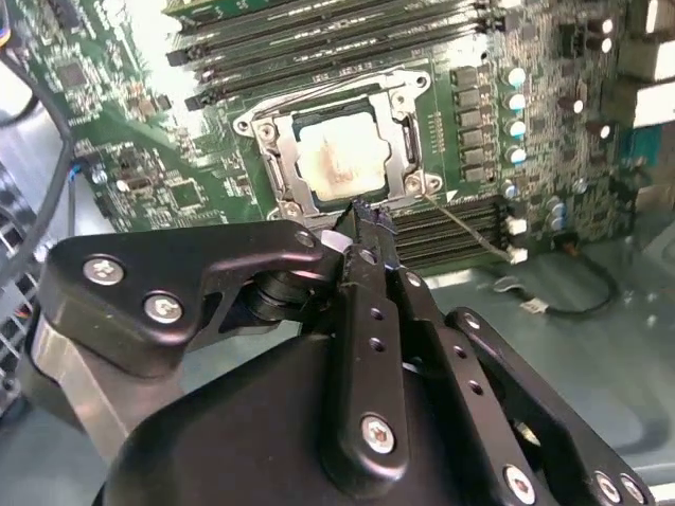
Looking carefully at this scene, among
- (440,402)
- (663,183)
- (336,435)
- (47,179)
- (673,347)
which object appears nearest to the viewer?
(336,435)

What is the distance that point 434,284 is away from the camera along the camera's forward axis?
10.55 inches

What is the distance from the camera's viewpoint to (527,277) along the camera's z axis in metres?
0.25

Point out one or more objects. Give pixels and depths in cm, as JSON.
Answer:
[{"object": "cpu cover", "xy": [406, 141], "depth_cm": 21.8}]

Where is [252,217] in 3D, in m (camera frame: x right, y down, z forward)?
(-0.050, -0.021, 0.247)

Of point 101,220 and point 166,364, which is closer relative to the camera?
point 166,364

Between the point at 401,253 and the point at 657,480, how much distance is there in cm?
15.5

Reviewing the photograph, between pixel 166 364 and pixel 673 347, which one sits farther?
pixel 673 347

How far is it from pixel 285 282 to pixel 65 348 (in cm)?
5.1

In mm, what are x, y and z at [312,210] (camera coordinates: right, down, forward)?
(-14, -24, 238)

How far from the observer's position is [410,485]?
0.06m

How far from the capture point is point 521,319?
228 mm

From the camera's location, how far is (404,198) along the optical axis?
0.24 metres

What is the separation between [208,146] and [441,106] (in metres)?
0.12

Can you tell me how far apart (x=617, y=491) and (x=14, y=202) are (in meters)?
0.31

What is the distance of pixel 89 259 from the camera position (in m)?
0.07

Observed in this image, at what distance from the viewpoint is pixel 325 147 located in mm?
218

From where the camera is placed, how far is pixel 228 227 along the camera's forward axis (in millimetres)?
99
